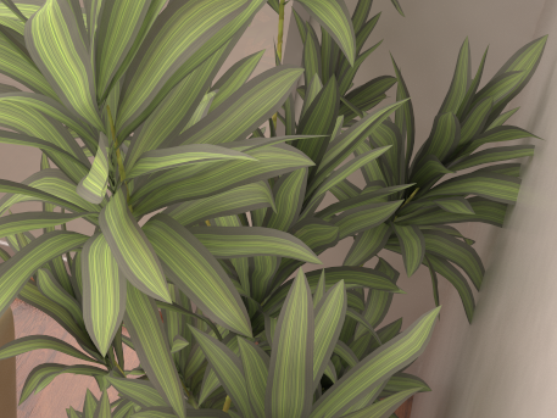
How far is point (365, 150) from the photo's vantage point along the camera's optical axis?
2.54m

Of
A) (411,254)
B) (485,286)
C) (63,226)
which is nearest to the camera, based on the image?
(63,226)

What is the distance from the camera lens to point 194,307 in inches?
147

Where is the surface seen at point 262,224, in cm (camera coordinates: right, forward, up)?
(-3, 208, -3)

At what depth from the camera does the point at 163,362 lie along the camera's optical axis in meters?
1.54

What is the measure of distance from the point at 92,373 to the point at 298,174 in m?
0.51

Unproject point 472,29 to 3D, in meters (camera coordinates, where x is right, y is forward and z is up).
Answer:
(0.53, 3.02, 0.48)

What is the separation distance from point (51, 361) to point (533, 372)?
2.23 m

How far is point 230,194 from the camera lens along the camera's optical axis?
5.73 ft

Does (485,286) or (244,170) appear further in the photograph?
(485,286)

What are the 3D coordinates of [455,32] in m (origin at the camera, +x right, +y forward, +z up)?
(0.48, 3.03, 0.47)

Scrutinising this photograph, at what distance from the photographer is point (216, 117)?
1.61m

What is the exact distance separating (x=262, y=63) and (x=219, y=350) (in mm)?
1742

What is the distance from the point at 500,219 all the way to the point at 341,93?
525 millimetres

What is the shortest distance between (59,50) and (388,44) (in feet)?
6.21

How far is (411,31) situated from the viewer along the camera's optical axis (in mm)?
3056

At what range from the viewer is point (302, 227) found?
2.03 meters

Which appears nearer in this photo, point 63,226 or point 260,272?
point 63,226

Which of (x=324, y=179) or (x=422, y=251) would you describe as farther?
(x=422, y=251)

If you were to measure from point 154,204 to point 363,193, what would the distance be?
2.45 feet

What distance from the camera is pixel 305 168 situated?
6.28 feet

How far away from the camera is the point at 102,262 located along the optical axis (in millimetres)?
1497

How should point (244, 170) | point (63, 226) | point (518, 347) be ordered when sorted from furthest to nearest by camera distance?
point (63, 226)
point (518, 347)
point (244, 170)
